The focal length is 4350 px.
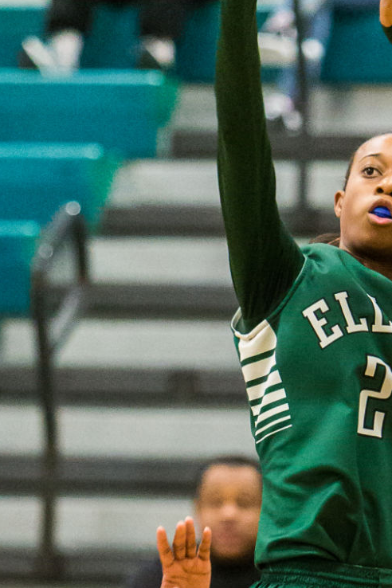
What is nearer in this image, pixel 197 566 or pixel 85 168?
pixel 197 566

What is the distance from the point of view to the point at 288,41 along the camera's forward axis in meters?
14.6

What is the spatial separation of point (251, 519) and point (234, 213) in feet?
11.9

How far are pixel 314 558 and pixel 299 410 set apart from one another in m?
0.23

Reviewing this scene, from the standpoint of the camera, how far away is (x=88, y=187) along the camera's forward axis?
46.0ft

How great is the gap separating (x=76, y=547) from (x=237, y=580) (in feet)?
6.74

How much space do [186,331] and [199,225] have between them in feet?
2.79

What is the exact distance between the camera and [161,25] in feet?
48.2

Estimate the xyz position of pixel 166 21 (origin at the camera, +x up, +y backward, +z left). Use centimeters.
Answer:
(92, -1468, 10)

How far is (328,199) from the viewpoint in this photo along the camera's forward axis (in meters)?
14.1

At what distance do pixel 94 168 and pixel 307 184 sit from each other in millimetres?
733

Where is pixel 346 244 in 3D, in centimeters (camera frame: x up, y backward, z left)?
(8, -668, -23)

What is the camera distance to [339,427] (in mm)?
6204

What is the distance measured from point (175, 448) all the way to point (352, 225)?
6.10 m

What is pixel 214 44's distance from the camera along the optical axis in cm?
1572

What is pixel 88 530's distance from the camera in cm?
1221

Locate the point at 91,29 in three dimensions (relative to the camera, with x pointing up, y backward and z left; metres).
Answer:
(0.94, -15.37, 0.37)

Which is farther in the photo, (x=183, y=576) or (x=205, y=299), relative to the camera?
(x=205, y=299)

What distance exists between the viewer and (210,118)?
15.0 m

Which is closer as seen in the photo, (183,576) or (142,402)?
(183,576)

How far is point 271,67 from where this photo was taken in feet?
50.4
